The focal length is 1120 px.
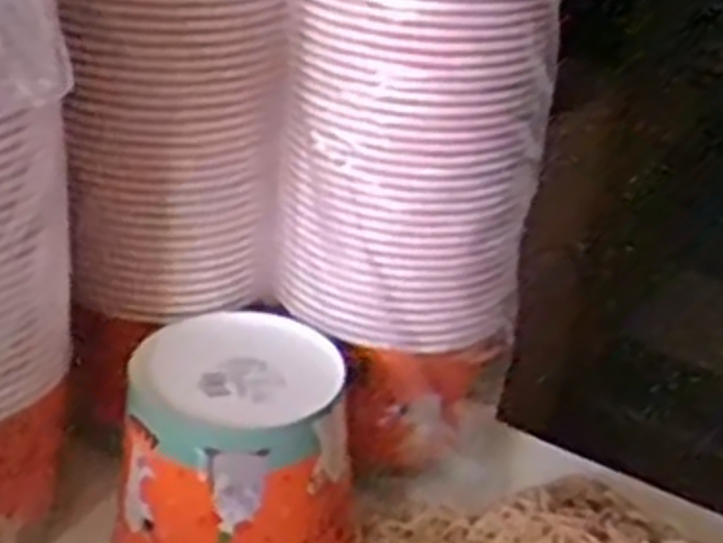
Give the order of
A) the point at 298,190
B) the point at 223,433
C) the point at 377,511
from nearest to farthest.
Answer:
the point at 223,433 < the point at 298,190 < the point at 377,511

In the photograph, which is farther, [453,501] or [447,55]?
[453,501]

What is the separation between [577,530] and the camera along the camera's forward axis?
679 mm

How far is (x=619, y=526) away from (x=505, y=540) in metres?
0.070

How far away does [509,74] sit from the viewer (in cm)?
67.9

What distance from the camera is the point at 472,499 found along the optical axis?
2.640 ft

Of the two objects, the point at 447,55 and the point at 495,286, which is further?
the point at 495,286

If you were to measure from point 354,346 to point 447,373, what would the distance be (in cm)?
7.0

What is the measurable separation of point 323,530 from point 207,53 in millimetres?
299

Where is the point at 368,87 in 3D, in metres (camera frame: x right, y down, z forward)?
(0.004, -0.108, 0.653)

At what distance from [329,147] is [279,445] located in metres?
0.181

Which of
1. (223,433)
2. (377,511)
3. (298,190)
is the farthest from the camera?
(377,511)

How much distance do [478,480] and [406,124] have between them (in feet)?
0.938

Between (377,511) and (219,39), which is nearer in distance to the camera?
(219,39)

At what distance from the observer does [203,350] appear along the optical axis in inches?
27.94

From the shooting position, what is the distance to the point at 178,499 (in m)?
0.660

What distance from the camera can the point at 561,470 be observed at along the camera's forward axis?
2.885 ft

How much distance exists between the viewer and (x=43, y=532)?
0.713 meters

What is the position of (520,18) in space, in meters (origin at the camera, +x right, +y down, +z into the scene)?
(0.095, -0.151, 0.662)

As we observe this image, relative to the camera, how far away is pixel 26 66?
50.0 cm

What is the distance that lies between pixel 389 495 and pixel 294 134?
0.898 feet

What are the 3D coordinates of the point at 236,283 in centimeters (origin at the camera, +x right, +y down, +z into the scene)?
(-8.2, 0.8, 73.3)

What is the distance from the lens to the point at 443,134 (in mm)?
676
